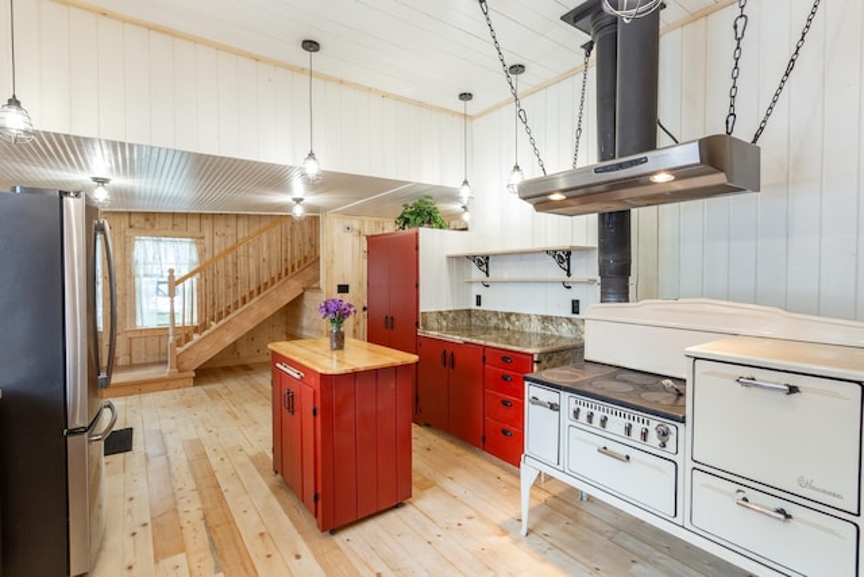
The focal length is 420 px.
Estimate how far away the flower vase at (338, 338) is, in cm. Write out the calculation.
Endpoints: (337, 322), (337, 350)
Real span ~ 19.0 cm
Span in the image = 350 - 322 = 28 px
Distance = focal length * real span / span in the image = 420 * 19.0 / 28 = 285.0 cm
